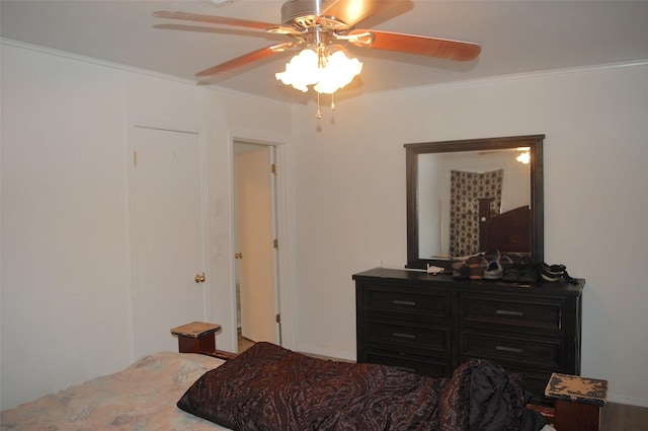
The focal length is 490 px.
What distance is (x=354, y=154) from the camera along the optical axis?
4555mm

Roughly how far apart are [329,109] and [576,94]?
210cm

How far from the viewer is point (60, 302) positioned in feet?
9.78

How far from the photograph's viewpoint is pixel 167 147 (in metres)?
3.65

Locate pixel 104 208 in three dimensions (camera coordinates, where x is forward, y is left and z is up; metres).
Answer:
(3.22, 1.43, 0.05)

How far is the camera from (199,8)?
2.39 metres

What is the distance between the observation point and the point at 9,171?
9.02 ft

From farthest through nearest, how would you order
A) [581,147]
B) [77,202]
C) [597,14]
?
[581,147] > [77,202] > [597,14]

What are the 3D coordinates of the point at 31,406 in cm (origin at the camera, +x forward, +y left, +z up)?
(207, 123, -80)

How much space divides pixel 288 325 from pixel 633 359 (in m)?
2.88

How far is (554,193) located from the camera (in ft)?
12.3

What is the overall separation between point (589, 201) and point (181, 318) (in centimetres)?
317

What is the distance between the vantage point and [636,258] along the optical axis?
351 centimetres

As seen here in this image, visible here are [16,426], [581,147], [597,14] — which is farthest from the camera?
[581,147]

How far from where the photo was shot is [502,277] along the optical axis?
361 centimetres

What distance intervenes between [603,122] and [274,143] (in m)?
2.73

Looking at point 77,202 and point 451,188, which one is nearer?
point 77,202

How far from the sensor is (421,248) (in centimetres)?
423

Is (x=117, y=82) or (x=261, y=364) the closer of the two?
(x=261, y=364)

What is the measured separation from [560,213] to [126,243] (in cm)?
316

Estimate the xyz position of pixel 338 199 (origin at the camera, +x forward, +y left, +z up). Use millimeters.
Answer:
(4648, -138, 153)

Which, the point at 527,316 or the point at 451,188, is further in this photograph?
the point at 451,188

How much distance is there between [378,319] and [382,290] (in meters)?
0.24
